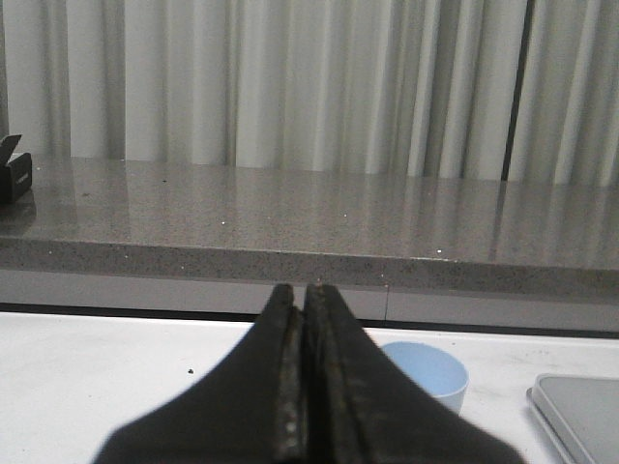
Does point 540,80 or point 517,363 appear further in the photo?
point 540,80

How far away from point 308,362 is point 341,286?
50.3cm

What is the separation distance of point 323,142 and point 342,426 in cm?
98.2

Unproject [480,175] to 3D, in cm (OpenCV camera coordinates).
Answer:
(38.4, -7.9, 107.7)

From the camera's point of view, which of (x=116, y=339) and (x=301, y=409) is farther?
(x=116, y=339)

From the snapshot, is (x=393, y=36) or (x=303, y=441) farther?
(x=393, y=36)

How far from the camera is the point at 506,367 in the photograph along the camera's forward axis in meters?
0.531

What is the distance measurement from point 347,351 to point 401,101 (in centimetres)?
98.9

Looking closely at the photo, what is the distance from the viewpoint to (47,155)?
110.0 centimetres

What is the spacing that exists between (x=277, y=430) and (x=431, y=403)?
0.025 meters

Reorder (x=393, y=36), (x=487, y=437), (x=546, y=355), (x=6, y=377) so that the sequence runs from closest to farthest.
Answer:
(x=487, y=437)
(x=6, y=377)
(x=546, y=355)
(x=393, y=36)

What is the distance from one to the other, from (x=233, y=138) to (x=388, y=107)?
0.355 metres

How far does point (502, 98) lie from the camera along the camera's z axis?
1019 mm

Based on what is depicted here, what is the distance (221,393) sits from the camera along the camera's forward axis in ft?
0.229

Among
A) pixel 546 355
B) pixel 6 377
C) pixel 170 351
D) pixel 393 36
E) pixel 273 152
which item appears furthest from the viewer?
pixel 273 152

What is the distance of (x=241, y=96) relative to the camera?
1.018m

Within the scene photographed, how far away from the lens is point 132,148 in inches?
41.32

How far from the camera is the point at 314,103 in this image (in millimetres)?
1027

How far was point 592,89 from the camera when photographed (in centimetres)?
100.4

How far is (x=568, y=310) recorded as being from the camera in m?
0.603

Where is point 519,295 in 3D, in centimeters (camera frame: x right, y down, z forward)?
(26.0, 10.5, 59.2)

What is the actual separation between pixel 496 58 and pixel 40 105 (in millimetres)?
981

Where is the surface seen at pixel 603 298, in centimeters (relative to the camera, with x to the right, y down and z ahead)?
(36.2, 10.9, 59.2)
